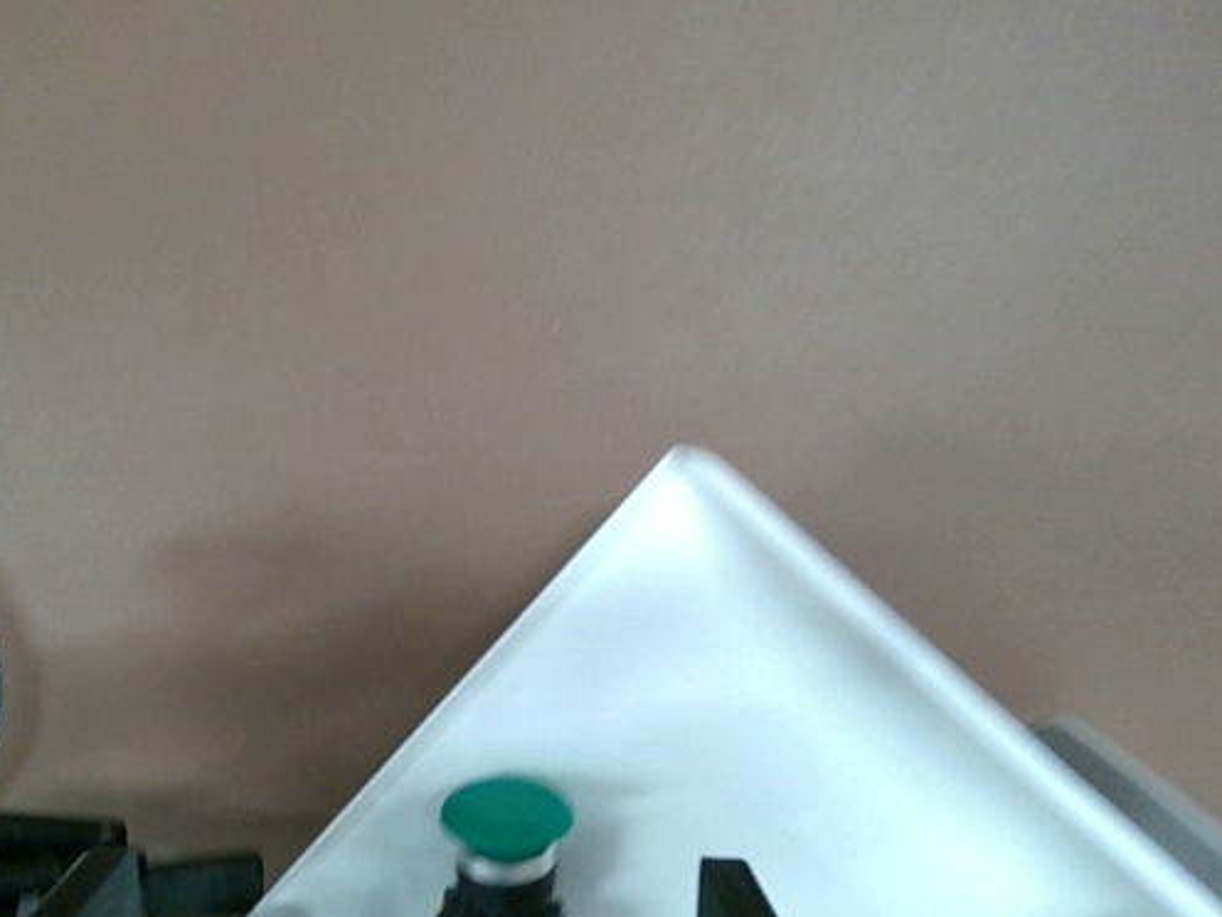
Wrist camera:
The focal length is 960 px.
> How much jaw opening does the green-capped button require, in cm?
approximately 3.9 cm
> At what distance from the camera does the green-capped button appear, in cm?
approximately 28.6 cm
